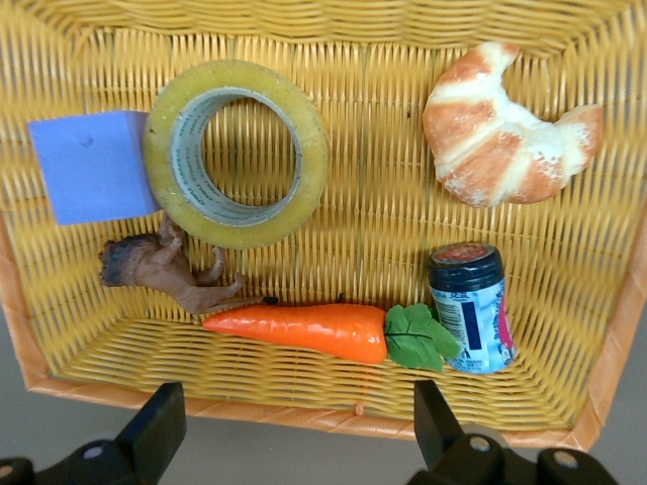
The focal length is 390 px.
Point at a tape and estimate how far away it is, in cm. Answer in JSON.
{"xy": [308, 162], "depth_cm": 23.0}
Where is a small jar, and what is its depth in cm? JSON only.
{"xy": [470, 308], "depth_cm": 24.7}
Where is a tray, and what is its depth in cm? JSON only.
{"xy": [303, 61], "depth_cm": 25.9}
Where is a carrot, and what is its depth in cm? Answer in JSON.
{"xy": [303, 328], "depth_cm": 28.5}
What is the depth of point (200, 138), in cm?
27.5
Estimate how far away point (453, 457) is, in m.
0.099
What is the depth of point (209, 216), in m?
0.249
